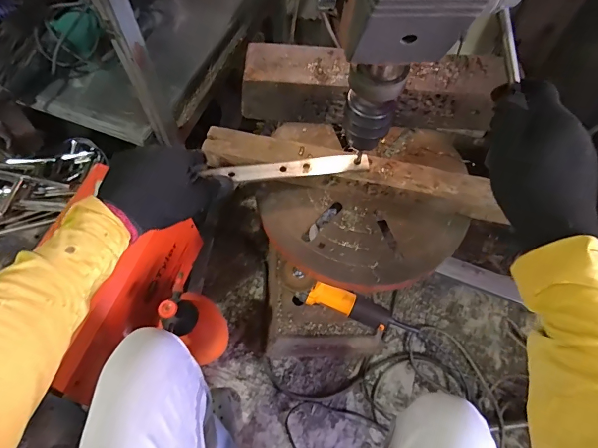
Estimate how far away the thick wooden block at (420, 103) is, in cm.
59.8
